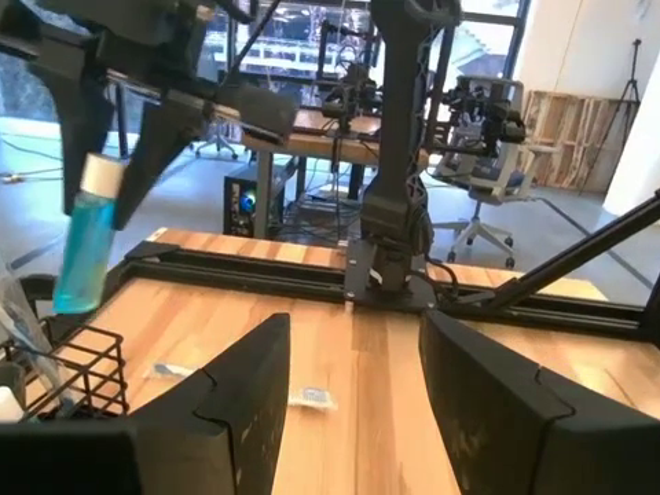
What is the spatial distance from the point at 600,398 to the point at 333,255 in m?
0.693

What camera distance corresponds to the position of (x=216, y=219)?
311.0 centimetres

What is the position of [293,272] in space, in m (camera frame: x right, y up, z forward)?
(-0.054, -0.038, 0.660)

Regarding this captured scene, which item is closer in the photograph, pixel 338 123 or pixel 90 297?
pixel 90 297

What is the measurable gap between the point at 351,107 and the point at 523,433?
185.7 cm

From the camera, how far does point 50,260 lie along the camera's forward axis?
2364 millimetres

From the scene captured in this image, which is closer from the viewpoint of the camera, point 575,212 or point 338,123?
point 338,123

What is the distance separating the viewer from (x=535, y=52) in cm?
451.5

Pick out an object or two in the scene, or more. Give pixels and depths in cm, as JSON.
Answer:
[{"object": "white toothbrush", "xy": [7, 297], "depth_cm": 28.3}]

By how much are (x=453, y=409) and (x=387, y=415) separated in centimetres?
36.9

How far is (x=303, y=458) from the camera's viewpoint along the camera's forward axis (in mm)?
372

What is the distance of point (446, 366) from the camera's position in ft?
0.293

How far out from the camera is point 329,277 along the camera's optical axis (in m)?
0.659

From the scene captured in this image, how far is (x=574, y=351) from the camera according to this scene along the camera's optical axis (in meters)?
0.567

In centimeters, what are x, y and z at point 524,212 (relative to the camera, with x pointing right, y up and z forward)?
(177.6, 31.9, 410.2)

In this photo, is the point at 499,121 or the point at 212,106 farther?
the point at 499,121

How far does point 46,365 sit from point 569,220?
438.4 cm

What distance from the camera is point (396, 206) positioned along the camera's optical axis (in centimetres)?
54.9
